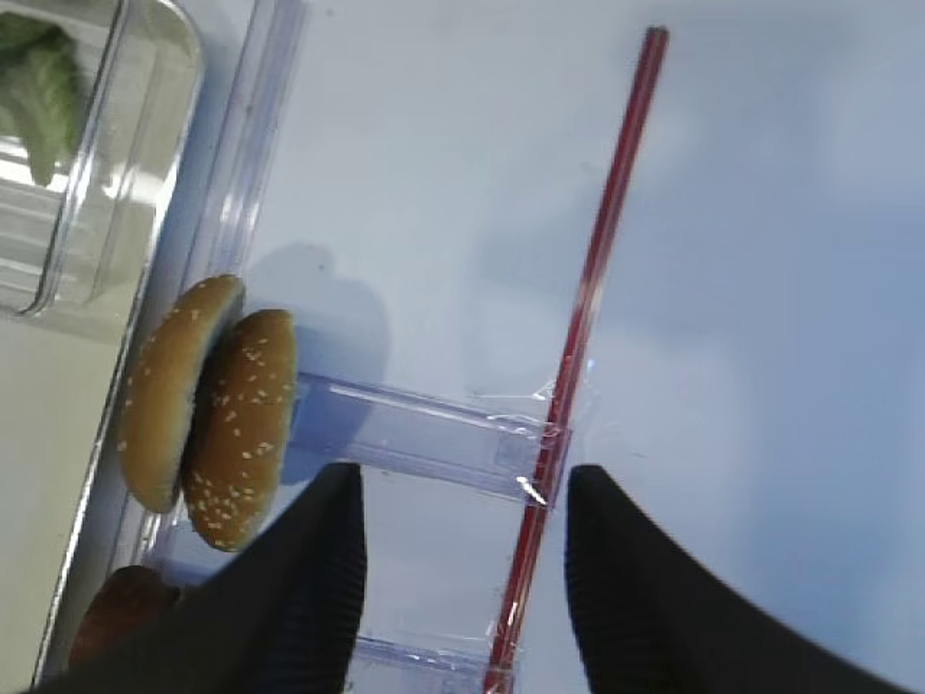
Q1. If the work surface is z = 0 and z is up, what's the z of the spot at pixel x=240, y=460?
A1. 8.6cm

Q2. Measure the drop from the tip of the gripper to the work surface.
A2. 20.7cm

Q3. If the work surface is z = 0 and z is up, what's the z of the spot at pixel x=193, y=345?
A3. 8.7cm

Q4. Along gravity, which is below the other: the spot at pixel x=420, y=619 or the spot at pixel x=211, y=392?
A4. The spot at pixel x=420, y=619

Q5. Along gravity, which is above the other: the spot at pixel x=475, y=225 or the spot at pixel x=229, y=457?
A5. The spot at pixel x=229, y=457

